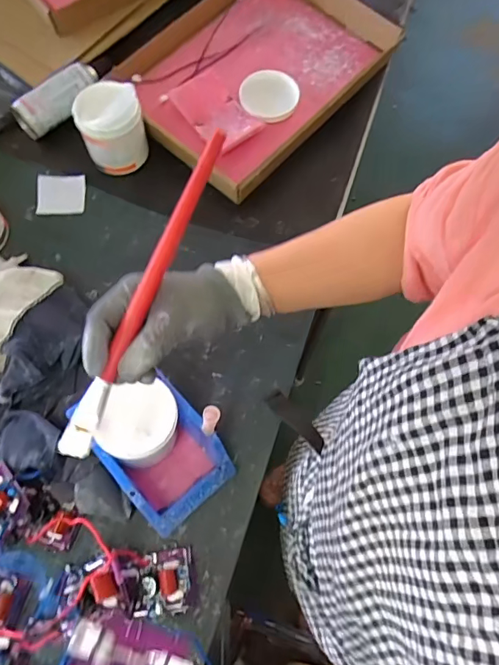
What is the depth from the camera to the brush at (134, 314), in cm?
37.0
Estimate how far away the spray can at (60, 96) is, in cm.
75.8
